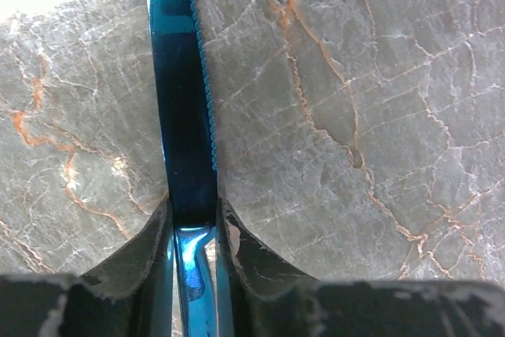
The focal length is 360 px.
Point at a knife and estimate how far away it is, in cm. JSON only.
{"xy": [175, 33], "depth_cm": 11.7}
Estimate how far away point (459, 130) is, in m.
0.14
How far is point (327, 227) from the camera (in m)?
0.16
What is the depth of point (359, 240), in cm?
16.6
